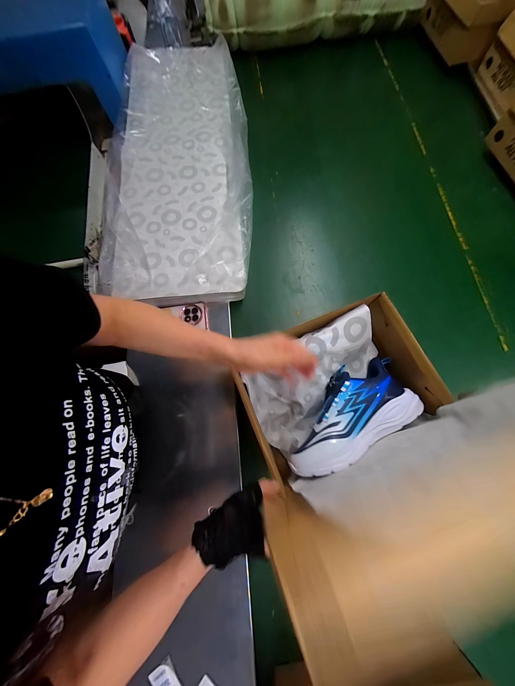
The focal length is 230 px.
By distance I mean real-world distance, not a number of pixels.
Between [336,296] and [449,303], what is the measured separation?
0.26 meters

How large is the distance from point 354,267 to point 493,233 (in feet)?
1.23

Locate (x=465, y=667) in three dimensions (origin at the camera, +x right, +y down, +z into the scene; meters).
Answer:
(0.292, 0.457, 0.327)

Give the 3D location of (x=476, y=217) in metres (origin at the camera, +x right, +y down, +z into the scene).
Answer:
(0.561, -0.321, 0.597)

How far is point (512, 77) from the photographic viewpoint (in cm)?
62.5

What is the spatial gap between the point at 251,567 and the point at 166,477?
0.785 ft

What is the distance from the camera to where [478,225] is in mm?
594

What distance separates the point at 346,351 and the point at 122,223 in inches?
23.70

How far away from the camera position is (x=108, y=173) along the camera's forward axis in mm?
639

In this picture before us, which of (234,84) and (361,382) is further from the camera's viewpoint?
(234,84)

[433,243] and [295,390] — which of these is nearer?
[295,390]

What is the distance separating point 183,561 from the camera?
0.876ft

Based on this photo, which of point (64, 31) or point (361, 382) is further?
point (64, 31)

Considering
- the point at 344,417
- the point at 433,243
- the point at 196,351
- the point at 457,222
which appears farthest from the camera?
the point at 457,222

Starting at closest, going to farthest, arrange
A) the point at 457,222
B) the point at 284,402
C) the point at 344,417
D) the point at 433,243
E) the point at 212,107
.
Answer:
the point at 344,417, the point at 284,402, the point at 433,243, the point at 457,222, the point at 212,107

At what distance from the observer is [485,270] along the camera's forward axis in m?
0.57

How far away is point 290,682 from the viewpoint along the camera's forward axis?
0.35 m

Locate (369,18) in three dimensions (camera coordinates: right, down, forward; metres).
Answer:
(0.378, -1.098, 0.787)

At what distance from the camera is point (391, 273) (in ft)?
1.77

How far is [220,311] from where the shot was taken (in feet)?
1.95

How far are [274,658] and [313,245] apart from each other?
81.0 cm

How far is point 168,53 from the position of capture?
76.5 cm

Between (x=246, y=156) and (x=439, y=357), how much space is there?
2.340 ft
